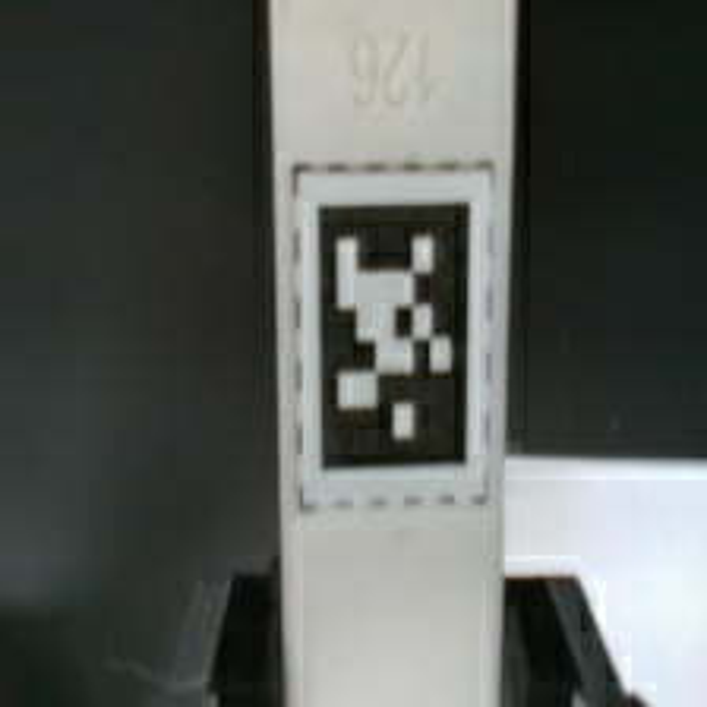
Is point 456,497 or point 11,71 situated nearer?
point 456,497

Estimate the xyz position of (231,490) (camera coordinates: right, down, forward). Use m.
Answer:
(-0.034, 0.022, 0.134)

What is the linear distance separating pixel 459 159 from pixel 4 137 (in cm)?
11.2

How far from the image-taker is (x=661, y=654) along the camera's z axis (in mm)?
147

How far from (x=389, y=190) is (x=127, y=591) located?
0.111m

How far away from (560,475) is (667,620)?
0.044 metres

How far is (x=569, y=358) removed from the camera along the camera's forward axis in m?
0.132

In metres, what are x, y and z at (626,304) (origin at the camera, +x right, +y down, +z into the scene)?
(0.069, -0.006, 0.130)

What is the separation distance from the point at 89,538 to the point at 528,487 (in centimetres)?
11.9

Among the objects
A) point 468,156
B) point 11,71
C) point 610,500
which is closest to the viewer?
point 468,156

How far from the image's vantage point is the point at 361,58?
64 mm

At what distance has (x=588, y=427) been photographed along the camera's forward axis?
0.135 m

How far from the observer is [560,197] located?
0.125 meters

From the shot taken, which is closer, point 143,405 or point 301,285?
point 301,285

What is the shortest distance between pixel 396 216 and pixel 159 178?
7.8cm

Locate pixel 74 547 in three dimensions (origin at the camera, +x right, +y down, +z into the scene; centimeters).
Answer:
(-7.7, 3.0, 13.5)

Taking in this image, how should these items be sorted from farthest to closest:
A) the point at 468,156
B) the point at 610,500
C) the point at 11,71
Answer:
the point at 610,500 > the point at 11,71 > the point at 468,156

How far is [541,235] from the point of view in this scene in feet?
0.414

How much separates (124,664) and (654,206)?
15.8cm

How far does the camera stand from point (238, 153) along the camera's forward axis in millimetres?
121

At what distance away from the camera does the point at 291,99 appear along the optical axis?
0.212 ft

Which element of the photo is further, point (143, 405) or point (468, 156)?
point (143, 405)

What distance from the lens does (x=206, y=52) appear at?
0.117 metres
